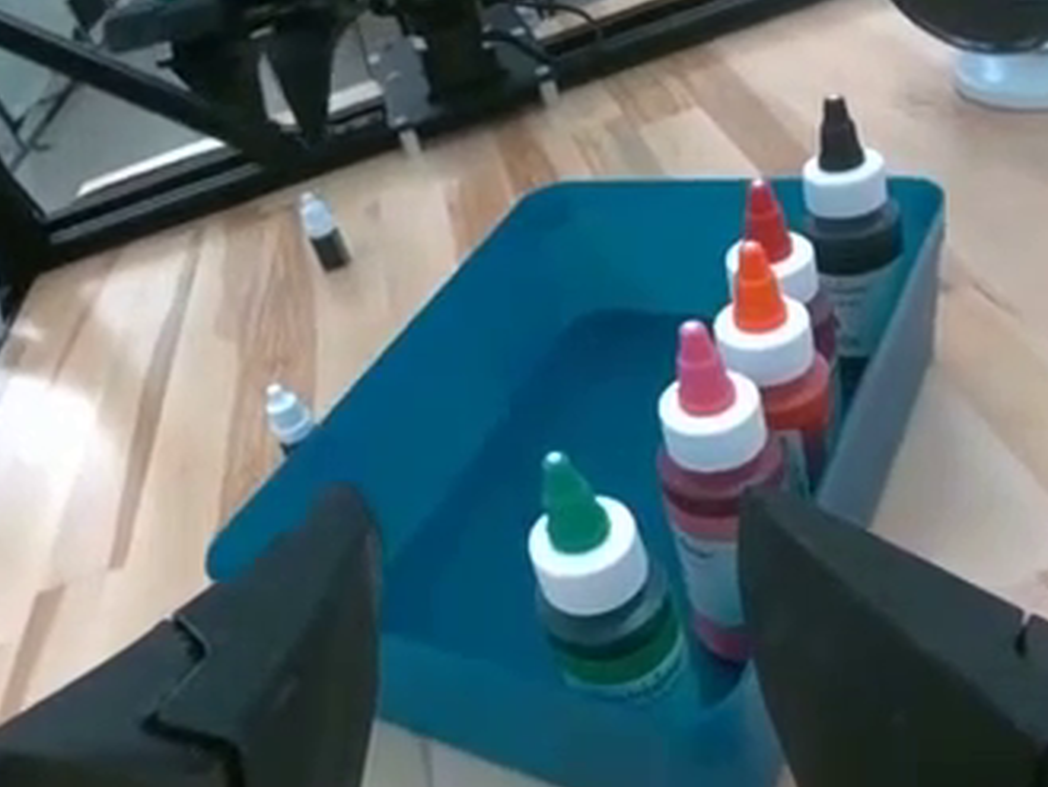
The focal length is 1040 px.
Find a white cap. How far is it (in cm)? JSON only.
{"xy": [590, 581], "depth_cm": 24.9}
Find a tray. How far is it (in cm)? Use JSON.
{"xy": [517, 374], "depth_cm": 47.9}
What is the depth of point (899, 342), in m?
0.344
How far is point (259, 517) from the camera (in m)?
0.361
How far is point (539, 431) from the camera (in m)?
0.454
